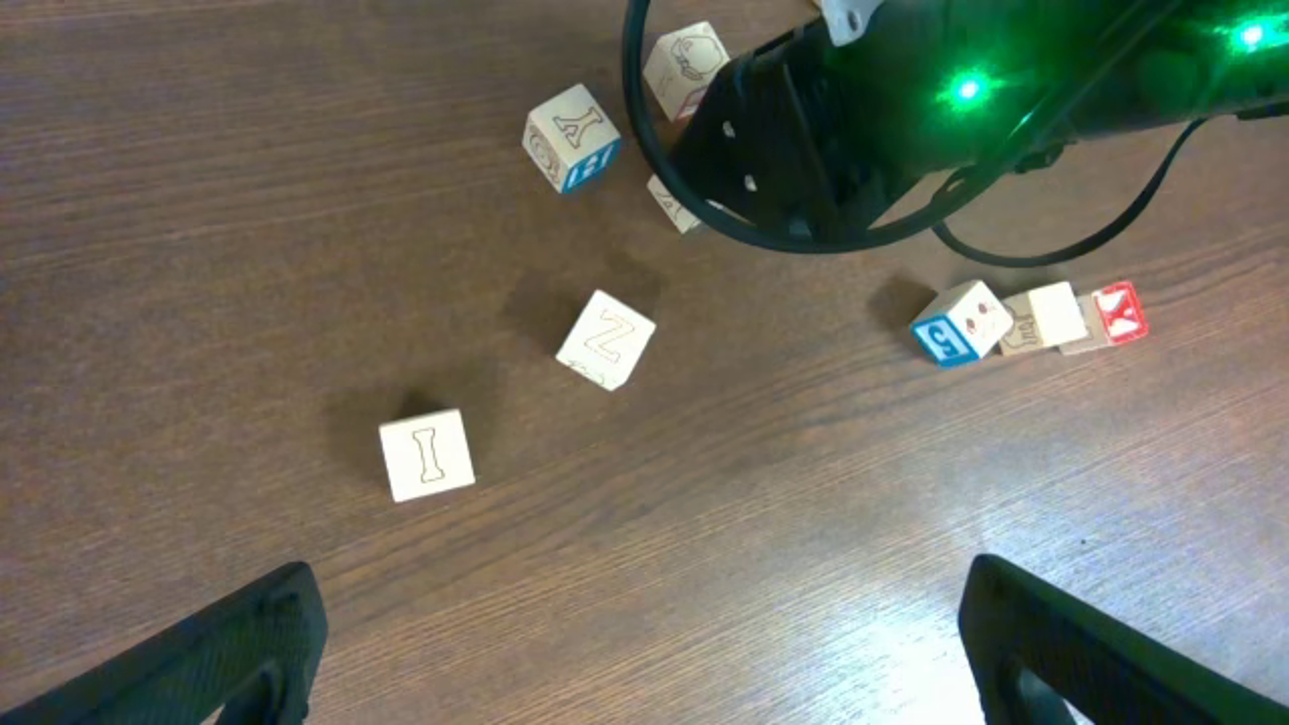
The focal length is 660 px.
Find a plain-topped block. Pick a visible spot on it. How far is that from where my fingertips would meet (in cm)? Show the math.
Where the fingertips would meet: pixel (638, 595), depth ~ 9.5 cm
Plain-topped block: pixel (423, 442), depth ~ 25.0 cm
Ahead = object depth - fingertip depth = 25.0 - 9.5 = 15.5 cm
Right of the fingertips ~ -8.4 cm
Down from the fingertips ~ -0.4 cm
Total distance = sqrt(ahead**2 + right**2 + down**2) = sqrt(15.5**2 + (-8.4)**2 + (-0.4)**2) = 17.6 cm
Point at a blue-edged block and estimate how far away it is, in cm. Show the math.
Position in the image: (941, 339)
Edges: (923, 318), (963, 363)
Span in pixels = sqrt((963 - 923)**2 + (363 - 318)**2) = 60 px
Real span ~ 3.2 cm
Depth = focal length * real span / span in pixels = 660 * 3.2 / 60 = 35.2 cm
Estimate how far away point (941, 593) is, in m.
0.329
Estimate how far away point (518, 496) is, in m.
0.285
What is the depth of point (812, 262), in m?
0.343
